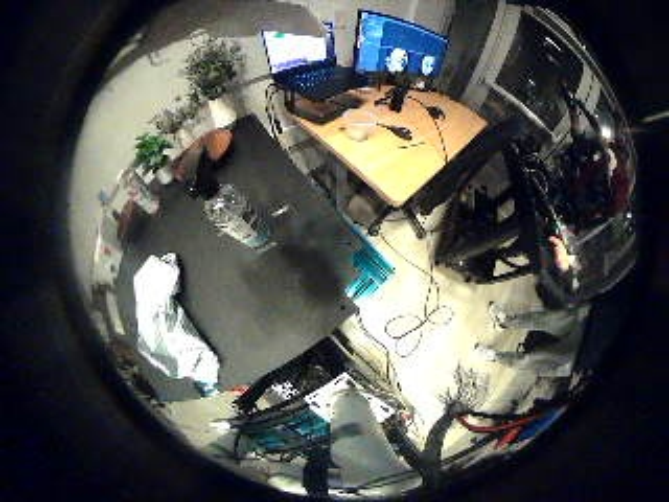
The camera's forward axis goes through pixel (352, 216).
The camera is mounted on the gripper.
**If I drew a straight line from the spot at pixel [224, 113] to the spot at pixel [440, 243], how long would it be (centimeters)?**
155.8 centimeters

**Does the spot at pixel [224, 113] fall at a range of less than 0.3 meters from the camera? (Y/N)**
N

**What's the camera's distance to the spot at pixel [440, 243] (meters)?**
1.169 meters

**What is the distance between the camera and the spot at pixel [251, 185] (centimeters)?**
38.8 centimeters

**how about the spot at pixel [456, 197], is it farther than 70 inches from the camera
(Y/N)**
N

